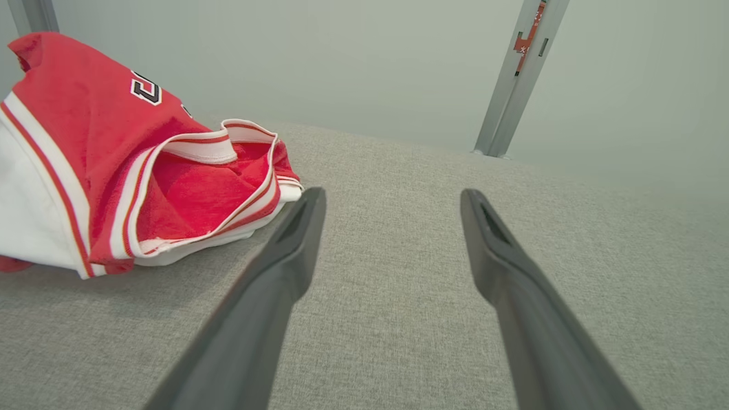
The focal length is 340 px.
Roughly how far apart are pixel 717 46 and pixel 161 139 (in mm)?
929

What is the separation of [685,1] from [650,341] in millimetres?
674

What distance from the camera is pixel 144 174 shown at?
0.207 m

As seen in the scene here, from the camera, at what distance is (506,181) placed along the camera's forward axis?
0.396 metres

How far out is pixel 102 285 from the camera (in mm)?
227

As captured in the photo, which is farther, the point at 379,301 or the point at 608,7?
the point at 608,7

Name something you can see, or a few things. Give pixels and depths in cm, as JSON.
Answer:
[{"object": "garment", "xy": [104, 164], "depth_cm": 20.3}]

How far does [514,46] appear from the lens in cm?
62.5

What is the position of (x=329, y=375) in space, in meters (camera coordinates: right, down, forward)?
(-0.020, 0.098, 0.199)

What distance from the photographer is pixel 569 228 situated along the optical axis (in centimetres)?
33.1

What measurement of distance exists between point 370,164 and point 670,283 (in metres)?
0.306

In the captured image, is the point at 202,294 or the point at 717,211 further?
the point at 717,211

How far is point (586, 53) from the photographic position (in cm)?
61.5

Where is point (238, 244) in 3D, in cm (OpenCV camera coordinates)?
(-9.8, 3.0, 26.6)

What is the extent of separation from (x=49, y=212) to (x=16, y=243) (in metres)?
0.023

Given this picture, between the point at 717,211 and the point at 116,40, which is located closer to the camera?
the point at 717,211

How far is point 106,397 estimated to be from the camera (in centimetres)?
18.0

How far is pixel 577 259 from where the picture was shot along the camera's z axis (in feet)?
0.961
